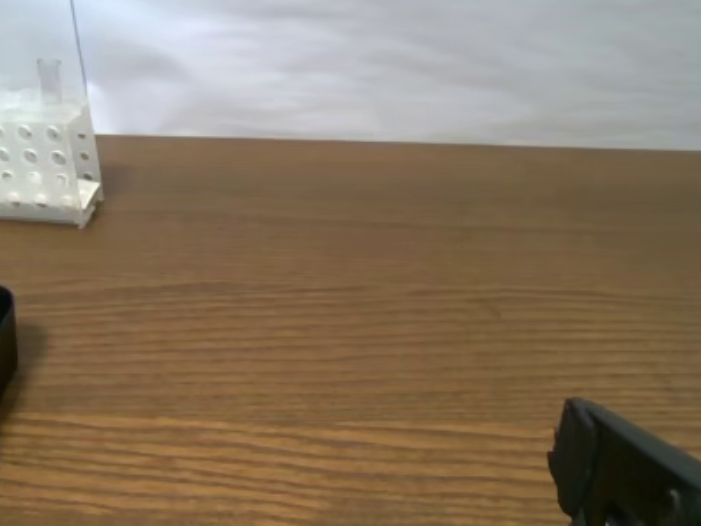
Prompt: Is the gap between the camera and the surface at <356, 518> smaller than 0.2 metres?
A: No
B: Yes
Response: A: No

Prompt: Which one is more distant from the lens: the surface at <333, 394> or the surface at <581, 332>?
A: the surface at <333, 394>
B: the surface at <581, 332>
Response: B: the surface at <581, 332>

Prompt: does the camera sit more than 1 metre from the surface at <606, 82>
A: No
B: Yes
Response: A: No

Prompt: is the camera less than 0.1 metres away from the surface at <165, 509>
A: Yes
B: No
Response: B: No

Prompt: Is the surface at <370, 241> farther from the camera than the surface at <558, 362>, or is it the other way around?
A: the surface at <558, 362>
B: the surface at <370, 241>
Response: B: the surface at <370, 241>

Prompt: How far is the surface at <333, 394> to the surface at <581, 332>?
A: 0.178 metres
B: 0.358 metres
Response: A: 0.178 metres

